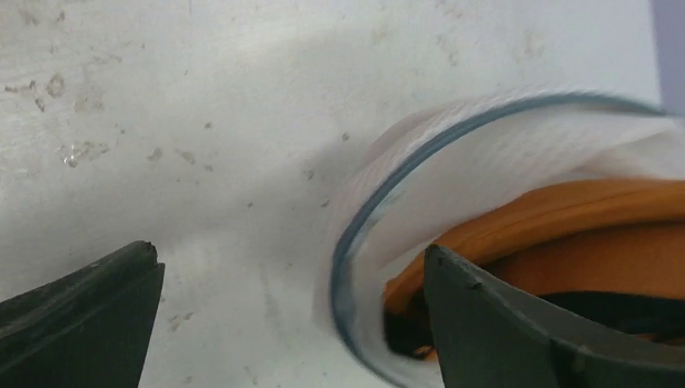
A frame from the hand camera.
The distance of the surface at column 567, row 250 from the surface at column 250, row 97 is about 187mm.
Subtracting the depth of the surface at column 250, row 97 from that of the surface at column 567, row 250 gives -122mm.
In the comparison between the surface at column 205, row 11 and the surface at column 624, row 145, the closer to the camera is the surface at column 624, row 145.
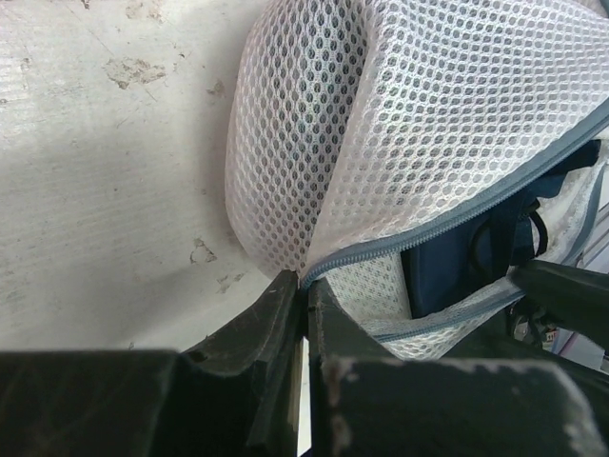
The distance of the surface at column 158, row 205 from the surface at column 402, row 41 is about 114mm.
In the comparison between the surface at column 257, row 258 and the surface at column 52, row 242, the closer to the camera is the surface at column 52, row 242.
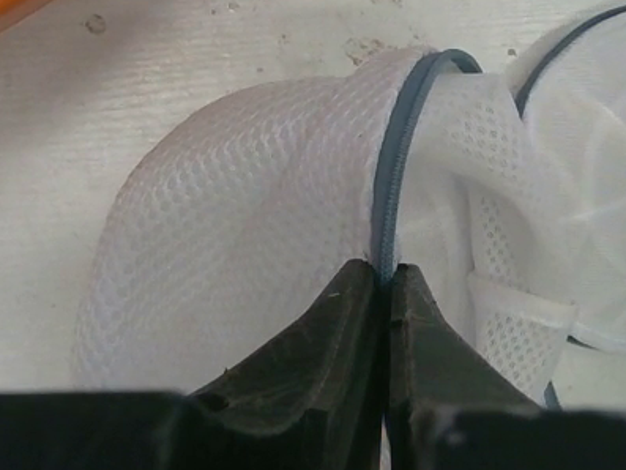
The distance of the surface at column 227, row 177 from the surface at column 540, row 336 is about 93mm.
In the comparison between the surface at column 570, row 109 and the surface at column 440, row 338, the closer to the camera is the surface at column 440, row 338.
